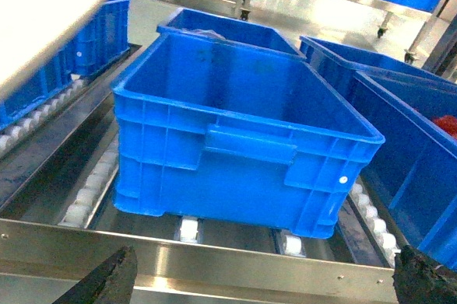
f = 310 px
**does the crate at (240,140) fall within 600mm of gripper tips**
yep

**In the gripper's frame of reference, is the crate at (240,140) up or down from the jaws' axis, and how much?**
down 56mm

